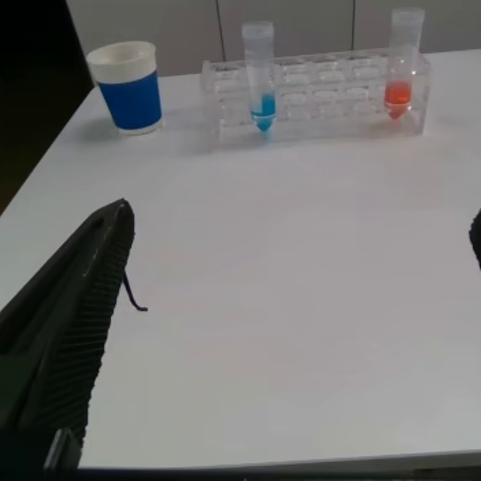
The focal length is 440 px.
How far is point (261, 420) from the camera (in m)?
0.258
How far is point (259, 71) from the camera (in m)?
0.456
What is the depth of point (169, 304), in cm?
33.0
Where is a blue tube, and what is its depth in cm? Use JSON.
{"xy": [262, 77], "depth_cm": 46.1}
